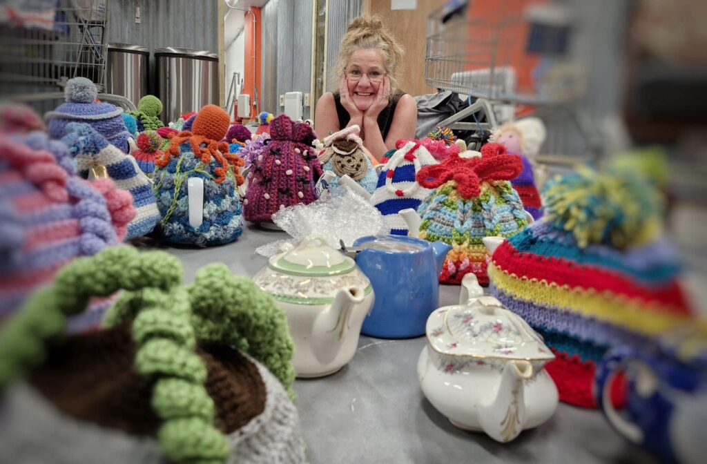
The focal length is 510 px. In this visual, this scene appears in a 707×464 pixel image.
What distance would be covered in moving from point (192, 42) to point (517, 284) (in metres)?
2.65

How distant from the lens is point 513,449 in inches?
17.0

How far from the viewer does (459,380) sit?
442mm

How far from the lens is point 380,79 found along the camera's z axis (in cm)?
143

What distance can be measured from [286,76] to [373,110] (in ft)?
3.71

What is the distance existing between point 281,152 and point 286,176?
0.20ft

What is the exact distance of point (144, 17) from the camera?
2.59m

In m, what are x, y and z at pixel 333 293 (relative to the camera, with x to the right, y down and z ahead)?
(-0.02, 0.06, 0.51)

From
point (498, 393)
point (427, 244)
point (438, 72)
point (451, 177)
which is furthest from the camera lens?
point (451, 177)

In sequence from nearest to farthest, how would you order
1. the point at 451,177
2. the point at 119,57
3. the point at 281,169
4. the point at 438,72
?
the point at 438,72 → the point at 451,177 → the point at 281,169 → the point at 119,57

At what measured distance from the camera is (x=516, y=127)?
0.21 meters

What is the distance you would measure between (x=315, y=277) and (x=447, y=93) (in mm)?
1487

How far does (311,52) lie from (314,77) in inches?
4.3

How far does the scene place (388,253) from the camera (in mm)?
642

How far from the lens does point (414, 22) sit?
0.29 metres

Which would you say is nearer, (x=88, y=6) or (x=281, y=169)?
(x=88, y=6)

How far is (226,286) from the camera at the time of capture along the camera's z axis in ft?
1.03

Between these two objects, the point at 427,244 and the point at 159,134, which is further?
the point at 159,134

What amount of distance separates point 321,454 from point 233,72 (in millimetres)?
2598

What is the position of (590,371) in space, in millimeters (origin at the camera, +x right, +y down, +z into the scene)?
(100, 59, 216)

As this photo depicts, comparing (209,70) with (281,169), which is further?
(209,70)

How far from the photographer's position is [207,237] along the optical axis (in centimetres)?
96

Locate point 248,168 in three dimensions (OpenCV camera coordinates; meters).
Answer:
(-0.25, -0.15, 1.24)
